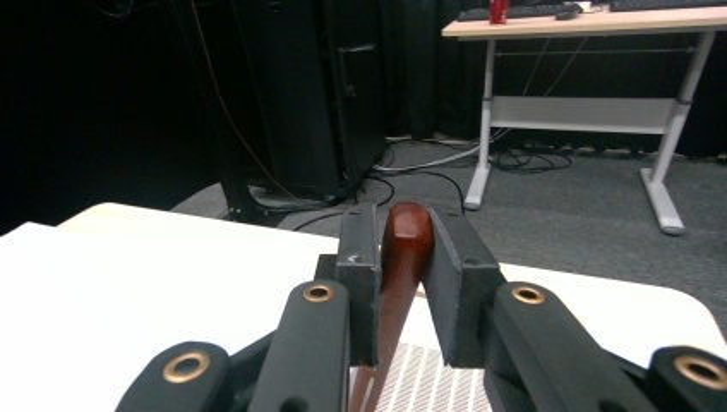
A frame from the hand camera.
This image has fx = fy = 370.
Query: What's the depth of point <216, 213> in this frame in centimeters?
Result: Around 161 centimetres.
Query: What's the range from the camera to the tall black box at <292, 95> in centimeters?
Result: Around 145 centimetres.
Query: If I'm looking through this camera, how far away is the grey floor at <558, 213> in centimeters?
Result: Around 162 centimetres.
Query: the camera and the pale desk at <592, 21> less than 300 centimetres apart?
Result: Yes.
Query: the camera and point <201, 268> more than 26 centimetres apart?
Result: Yes.
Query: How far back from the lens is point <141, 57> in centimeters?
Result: Around 122 centimetres.
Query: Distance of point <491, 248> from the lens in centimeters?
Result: Around 148 centimetres.
